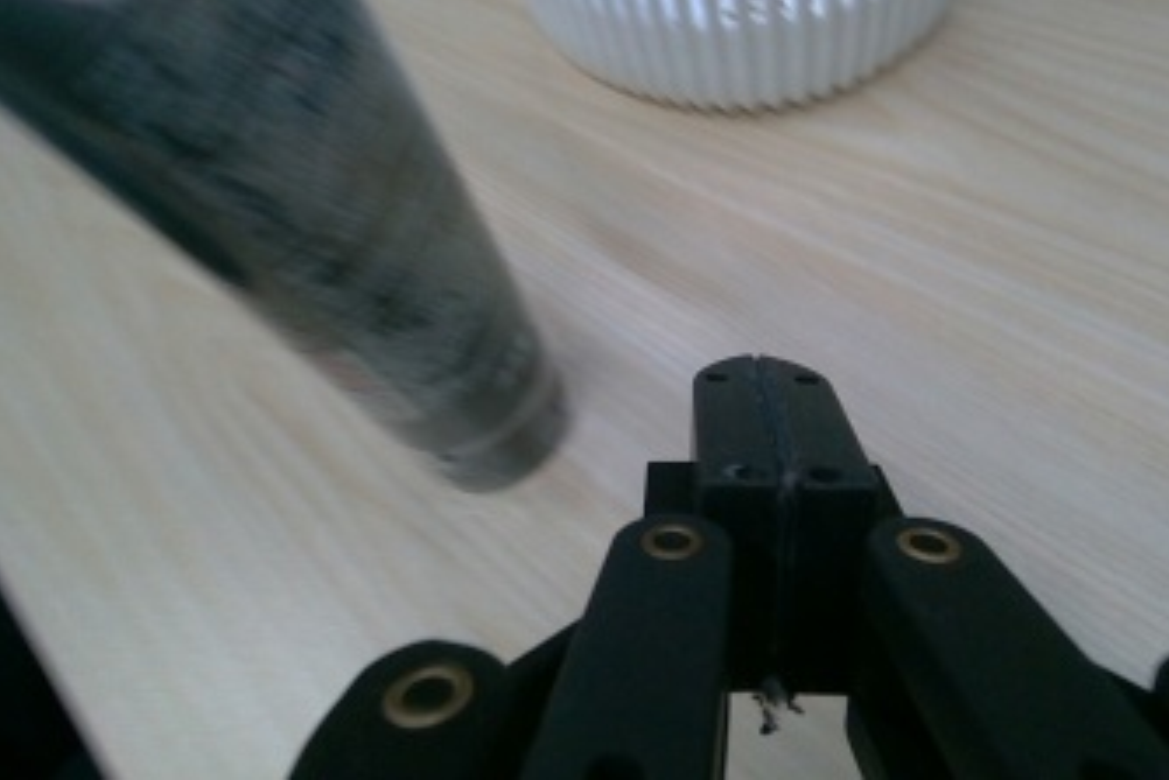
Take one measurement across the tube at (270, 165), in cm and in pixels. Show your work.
True span ≈ 3.7 cm
Edges: (195, 256), (378, 35)
Span in the image = sqrt((378 - 195)^2 + (256 - 35)^2) = 287 px
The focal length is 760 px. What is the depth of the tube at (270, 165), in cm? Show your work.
Depth = focal length * true span / span in the image = 760 * 3.7 / 287 = 9.8 cm
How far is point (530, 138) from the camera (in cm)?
23.8
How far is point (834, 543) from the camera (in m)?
0.078
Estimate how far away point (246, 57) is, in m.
0.083
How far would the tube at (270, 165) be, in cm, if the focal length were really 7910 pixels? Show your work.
Depth = focal length * true span / span in the image = 7910 * 3.7 / 287 = 102.0 cm
